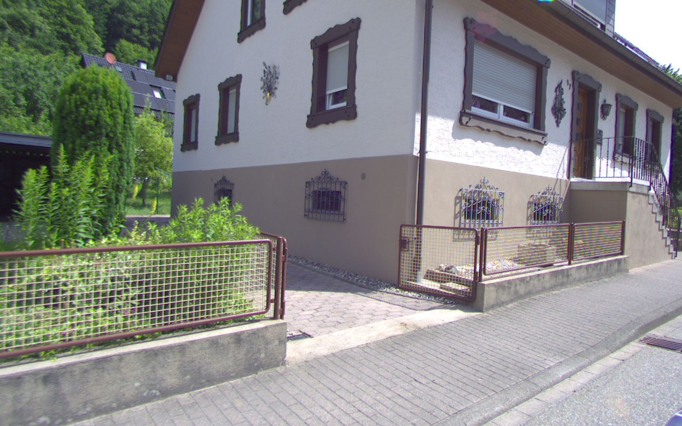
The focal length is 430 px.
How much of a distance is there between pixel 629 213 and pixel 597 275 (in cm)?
196

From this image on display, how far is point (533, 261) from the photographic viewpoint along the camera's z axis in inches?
255

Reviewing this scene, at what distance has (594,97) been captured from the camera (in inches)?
391

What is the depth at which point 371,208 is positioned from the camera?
6.82 metres

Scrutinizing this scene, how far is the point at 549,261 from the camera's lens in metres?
6.46

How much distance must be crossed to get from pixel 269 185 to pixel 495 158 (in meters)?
4.75

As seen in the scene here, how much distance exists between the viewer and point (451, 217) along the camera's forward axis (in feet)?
22.3

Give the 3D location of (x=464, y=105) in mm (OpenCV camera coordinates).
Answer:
(1994, -1665, 6889)

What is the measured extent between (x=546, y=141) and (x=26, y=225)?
838 cm

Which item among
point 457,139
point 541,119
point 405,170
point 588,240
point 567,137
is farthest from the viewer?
point 567,137

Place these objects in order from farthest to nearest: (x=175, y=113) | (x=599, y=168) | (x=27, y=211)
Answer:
1. (x=175, y=113)
2. (x=599, y=168)
3. (x=27, y=211)

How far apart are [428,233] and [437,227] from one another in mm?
561

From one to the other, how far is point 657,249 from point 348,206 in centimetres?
739

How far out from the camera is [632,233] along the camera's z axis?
339 inches

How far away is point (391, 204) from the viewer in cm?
648

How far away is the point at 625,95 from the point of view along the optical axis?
10892 mm

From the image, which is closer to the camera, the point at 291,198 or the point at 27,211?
the point at 27,211

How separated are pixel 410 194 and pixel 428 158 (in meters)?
0.63

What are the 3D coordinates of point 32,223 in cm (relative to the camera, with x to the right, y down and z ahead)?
(-296, 9, 415)

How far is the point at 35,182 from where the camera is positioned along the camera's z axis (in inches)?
160

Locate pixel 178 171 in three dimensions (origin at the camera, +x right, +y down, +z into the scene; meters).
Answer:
(-5.52, -1.35, 14.60)

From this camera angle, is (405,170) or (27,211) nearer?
(27,211)

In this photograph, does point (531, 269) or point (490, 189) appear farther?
point (490, 189)
